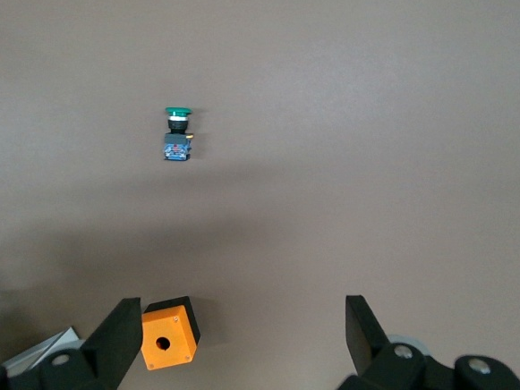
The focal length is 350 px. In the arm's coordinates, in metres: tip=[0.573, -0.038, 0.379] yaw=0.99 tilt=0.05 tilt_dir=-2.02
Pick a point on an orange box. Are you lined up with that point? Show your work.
Orange box: pixel (167, 332)
Going straight down, the gripper lands at: (271, 184)
Gap right in the picture ≈ -0.155 m
Gap up in the picture ≈ -0.215 m
Picture right, in the arm's axes = (cos(yaw), sin(yaw)) = (cos(0.99), sin(0.99)) = (0.549, 0.836)
Picture up, in the arm's axes = (-sin(yaw), cos(yaw)) = (-0.836, 0.549)
Move = gap right × picture right + gap up × picture up = -0.155 × (0.549, 0.836) + (-0.215) × (-0.836, 0.549) = (0.095, -0.248) m
New position = tip + move = (0.573, -0.038) + (0.095, -0.248) = (0.668, -0.286) m
Length of the move = √(0.095² + (-0.248)²) = 0.266 m
Lined up (within 0.02 m)? 0.266 ≥ 0.02, so no
